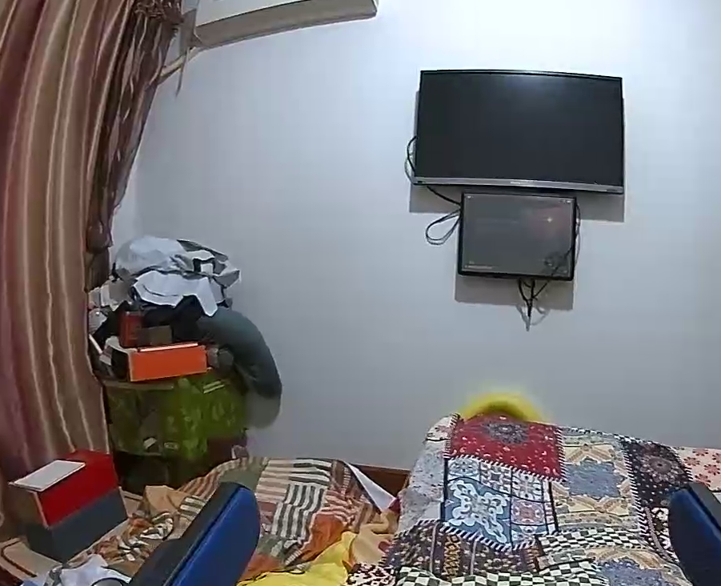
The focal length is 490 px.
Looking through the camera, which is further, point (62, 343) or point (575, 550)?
point (62, 343)

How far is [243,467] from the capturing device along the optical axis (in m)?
1.277

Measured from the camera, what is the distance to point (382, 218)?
1806 mm

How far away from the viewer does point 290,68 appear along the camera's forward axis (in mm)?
1925

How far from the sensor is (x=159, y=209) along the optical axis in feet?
6.956

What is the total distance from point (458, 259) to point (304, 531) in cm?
102.9

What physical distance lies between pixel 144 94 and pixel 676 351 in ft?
8.175

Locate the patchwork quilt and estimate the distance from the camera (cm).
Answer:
(590,553), 58.8 cm

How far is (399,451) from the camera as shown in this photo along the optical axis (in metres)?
1.825

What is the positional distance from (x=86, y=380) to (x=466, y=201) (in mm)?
1532

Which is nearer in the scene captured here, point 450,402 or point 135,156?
point 450,402

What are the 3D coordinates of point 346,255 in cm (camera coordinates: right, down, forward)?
(-5.6, -14.0, 185.2)

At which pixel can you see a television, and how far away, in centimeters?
[518, 129], 158.2 centimeters

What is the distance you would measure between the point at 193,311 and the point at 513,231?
3.720ft

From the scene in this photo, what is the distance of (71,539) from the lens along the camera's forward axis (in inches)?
35.83

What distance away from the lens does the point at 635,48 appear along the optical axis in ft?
4.885

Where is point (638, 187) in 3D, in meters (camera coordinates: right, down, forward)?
(0.957, -0.399, 1.510)

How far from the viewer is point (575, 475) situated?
2.852 feet

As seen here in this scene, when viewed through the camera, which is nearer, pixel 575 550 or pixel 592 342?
pixel 575 550

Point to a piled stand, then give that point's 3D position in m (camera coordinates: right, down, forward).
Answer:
(175,377), at (-0.642, 0.267, 1.588)
